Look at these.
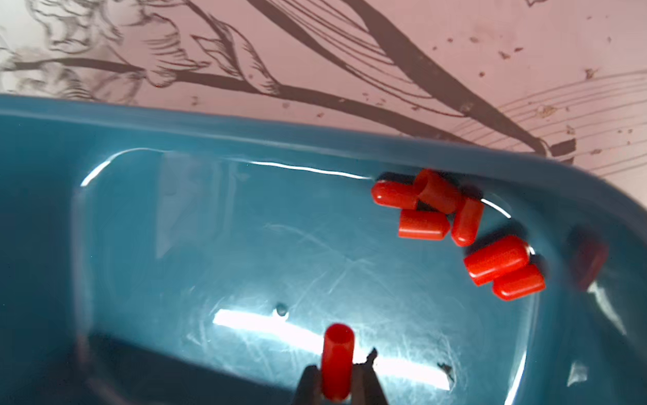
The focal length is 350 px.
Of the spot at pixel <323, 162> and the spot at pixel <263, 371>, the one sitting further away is the spot at pixel <263, 371>.
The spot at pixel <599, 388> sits 4.3 inches from the camera.
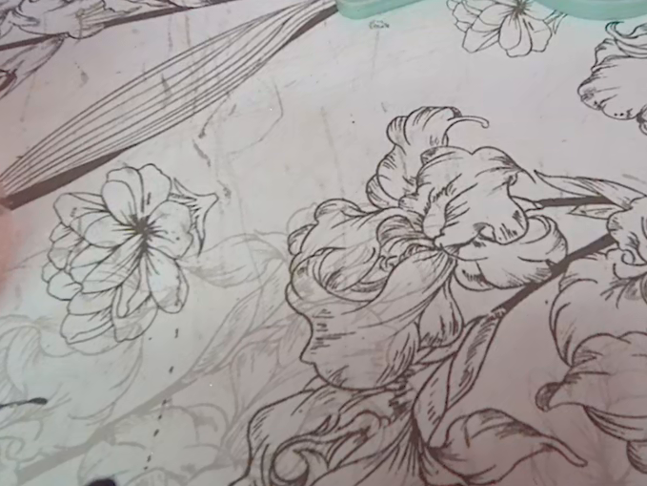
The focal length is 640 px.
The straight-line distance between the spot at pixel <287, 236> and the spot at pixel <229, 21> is 4.3 inches.
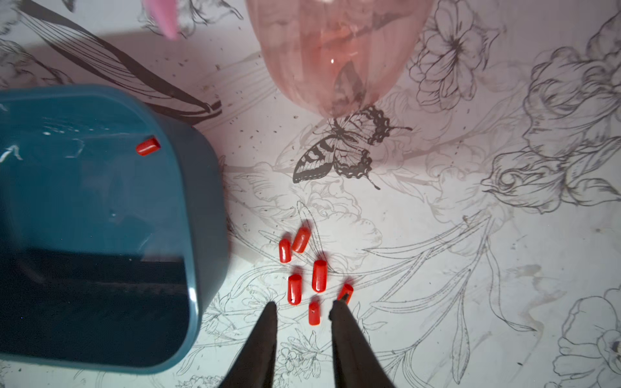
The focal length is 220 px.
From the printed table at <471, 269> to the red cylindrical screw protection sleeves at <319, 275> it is 4.6 inches.
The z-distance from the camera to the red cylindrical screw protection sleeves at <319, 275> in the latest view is 6.8 inches.
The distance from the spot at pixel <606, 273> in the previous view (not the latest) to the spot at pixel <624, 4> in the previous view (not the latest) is 4.7 inches.
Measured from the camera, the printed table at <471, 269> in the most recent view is 6.5 inches away.
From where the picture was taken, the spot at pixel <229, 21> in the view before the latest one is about 11.1 inches away.
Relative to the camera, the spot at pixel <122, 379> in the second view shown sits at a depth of 8.1 inches.
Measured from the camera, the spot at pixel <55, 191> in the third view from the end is 6.7 inches away.
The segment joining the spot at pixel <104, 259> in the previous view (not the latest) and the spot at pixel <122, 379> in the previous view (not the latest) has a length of 1.6 inches.
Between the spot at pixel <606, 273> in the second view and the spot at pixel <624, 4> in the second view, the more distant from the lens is the spot at pixel <624, 4> in the second view.
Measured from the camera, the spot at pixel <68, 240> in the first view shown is 7.2 inches away.
